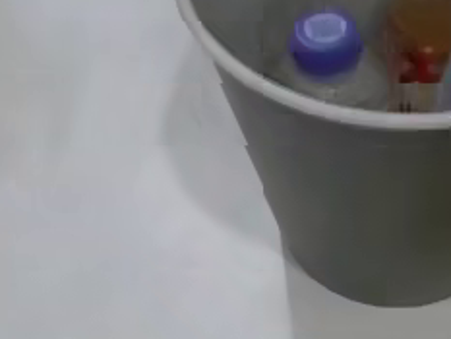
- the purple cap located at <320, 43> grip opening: 31 mm
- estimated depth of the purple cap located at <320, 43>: 331 mm
